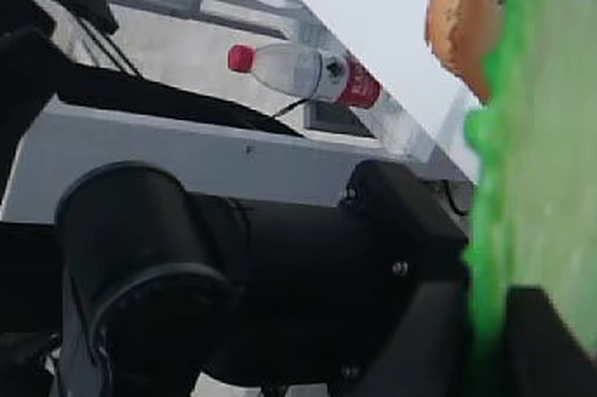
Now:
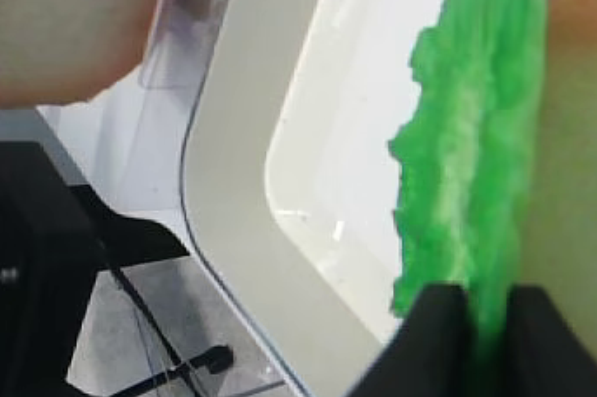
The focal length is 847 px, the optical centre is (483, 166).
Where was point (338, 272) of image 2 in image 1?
out of view
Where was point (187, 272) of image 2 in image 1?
hidden
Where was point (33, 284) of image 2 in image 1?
[418, 280]
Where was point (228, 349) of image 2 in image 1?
out of view
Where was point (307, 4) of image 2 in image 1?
out of view
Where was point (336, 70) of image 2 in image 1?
out of view
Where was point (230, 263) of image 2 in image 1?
out of view
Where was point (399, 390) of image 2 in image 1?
on the gripper
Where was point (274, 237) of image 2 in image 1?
out of view
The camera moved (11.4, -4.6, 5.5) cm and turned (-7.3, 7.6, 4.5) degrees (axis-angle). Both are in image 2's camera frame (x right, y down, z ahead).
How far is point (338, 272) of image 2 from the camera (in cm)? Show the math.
In image 1: out of view, so can't triangulate
Estimated depth: about 26.2 cm
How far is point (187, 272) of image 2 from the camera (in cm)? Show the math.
In image 1: hidden, so can't triangulate
Estimated depth: about 213.8 cm
